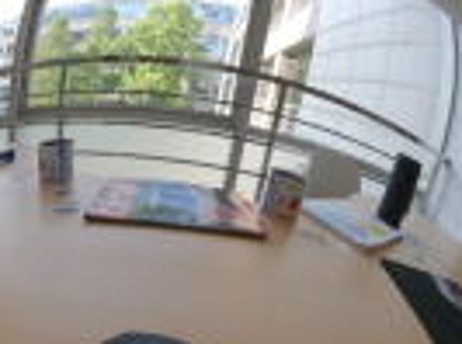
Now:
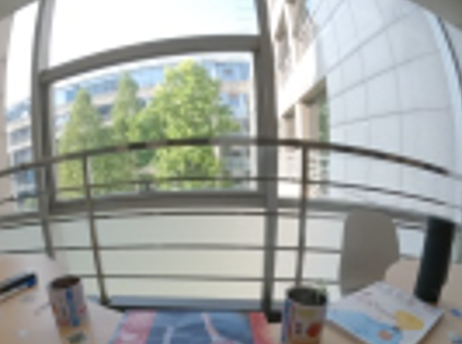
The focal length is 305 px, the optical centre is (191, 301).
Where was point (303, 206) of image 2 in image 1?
[272, 137]
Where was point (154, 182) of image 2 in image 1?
[128, 96]
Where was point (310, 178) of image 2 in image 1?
[283, 114]
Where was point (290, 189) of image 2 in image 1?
[261, 120]
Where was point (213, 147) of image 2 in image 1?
[190, 73]
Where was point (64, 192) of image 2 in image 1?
[35, 99]
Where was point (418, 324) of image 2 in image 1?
[381, 233]
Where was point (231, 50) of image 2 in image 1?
out of view
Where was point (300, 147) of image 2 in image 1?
[279, 84]
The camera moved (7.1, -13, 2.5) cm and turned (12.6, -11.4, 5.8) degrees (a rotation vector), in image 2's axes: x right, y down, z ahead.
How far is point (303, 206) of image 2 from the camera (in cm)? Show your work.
Match in image 1: (272, 137)
Lens distortion: too large to triangulate
Depth by eye ≈ 160.9 cm
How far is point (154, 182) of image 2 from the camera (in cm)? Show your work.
Match in image 1: (128, 96)
Lens distortion: too large to triangulate
Depth by eye ≈ 172.7 cm
